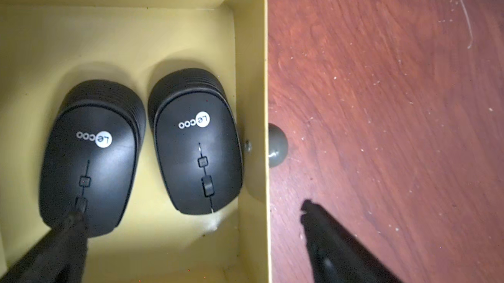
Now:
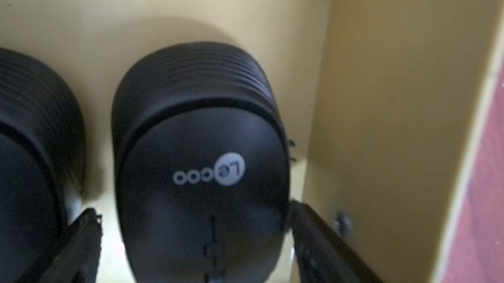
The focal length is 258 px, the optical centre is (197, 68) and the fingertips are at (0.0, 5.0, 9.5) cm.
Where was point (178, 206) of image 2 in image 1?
[179, 140]
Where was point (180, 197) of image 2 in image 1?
[183, 135]
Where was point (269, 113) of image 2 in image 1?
[217, 93]
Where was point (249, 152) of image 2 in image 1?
[210, 111]
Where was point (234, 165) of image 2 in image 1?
[204, 117]
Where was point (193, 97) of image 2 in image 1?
[182, 87]
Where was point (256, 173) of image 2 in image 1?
[214, 120]
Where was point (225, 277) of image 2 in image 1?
[212, 180]
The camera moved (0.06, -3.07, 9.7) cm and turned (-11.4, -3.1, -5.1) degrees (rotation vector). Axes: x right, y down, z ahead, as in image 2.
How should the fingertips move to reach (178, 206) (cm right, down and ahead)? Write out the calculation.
In image 1: (179, 140)
Lens distortion: small
With the camera's turn undone = (179, 140) rotated by (11.4, 3.1, 5.1) degrees = (190, 86)
Shift in y = 86 − 206 = -120 px
Pixels from centre = 86 − 68 = 18 px
Depth = (focal length × move down − pixels from centre × move ahead) ÷ shift = (258 × (-3.07) − 18 × 9.7) ÷ (-120) = (-792.06 − 174.6) ÷ (-120) = -966.66 ÷ (-120) = 8.1 cm
Right of the camera ≈ -0.6 cm
Down from the camera ≈ 4.0 cm
Offset = (right, down, depth) − fingertips = (-0.6, 4.0, 8.1) − (0.0, 5.0, 9.5) = (-0.6, -1.0, -1.4) cm
Between the fingers? maybe
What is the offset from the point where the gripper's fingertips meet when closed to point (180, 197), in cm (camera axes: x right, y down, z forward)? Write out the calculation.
In image 1: (183, 135)
Lens distortion: small
With the camera's turn undone = (183, 135) rotated by (11.4, 3.1, 5.1) degrees = (194, 81)
Shift in y = 81 − 197 = -116 px
Pixels from centre = 81 − 68 = 13 px
Depth = (focal length × move down − pixels from centre × move ahead) ÷ shift = (258 × (-3.07) − 13 × 9.7) ÷ (-116) = (-792.06 − 126.1) ÷ (-116) = -918.16 ÷ (-116) = 7.9 cm
Right of the camera ≈ -0.5 cm
Down from the camera ≈ 3.7 cm
Offset = (right, down, depth) − fingertips = (-0.5, 3.7, 7.9) − (0.0, 5.0, 9.5) = (-0.5, -1.3, -1.6) cm
Between the fingers? no
